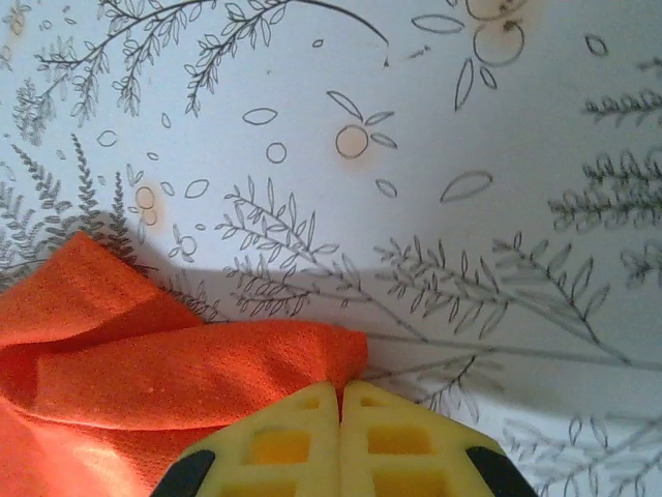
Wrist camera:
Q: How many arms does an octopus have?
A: Eight arms
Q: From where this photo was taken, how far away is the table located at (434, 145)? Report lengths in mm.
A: 89 millimeters, roughly.
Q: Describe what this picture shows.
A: A yellow gripper is at the edge of a folded orange cloth lying on a white surface printed with leaves, sprigs and small round fruits or berries.
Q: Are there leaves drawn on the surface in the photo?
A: Yes, there are leaves drawn on it.
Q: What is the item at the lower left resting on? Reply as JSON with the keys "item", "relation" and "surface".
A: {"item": "orange cloth", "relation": "on", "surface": "white surface with a leafy pattern"}
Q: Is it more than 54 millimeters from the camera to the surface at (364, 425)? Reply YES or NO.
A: YES
